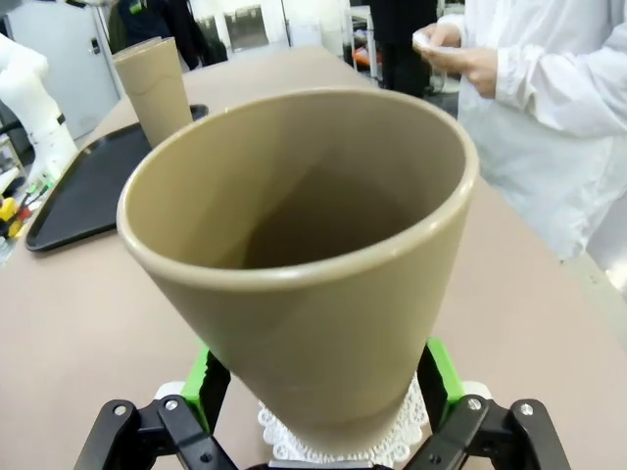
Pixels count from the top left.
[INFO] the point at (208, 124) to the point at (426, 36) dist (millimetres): 553
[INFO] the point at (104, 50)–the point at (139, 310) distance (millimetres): 4271
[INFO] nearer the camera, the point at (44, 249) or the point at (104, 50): point at (44, 249)
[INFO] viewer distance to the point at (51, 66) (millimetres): 2893
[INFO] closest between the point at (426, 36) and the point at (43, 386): point at (43, 386)
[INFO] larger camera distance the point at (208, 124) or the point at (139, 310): point at (139, 310)
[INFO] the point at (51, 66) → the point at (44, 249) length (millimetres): 4284
